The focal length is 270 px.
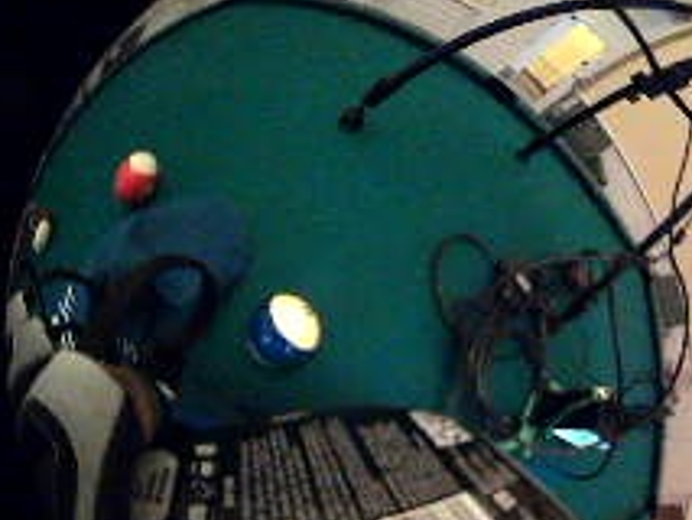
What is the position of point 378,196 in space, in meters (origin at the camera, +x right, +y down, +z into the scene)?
(0.037, -0.078, 0.324)

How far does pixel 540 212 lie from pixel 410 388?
43.8 cm

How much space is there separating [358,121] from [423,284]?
245 mm

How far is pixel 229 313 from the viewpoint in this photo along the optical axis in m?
0.23

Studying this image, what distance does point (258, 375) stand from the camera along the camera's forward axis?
0.21m

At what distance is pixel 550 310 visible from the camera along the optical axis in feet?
1.00

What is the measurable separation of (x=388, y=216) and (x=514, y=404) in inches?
11.39

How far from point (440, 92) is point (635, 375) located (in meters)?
0.87

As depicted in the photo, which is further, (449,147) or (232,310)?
(449,147)

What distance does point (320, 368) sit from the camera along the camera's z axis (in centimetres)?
22.5

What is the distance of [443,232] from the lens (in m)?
0.33

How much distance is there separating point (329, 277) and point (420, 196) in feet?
0.56

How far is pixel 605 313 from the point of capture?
383mm

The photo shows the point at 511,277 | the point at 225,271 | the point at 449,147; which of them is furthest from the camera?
the point at 449,147

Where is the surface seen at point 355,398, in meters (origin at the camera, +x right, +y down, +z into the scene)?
(0.004, 0.123, 0.220)

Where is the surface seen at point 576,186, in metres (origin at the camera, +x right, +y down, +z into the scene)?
(0.647, -0.264, 0.569)

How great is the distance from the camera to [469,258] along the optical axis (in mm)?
321

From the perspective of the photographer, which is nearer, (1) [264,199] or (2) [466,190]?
(1) [264,199]

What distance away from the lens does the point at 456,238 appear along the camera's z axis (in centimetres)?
32.7

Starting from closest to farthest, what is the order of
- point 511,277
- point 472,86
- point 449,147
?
point 511,277 < point 449,147 < point 472,86

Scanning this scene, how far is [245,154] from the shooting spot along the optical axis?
301mm

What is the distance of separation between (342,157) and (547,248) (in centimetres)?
38.2

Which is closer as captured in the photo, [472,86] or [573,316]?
[573,316]
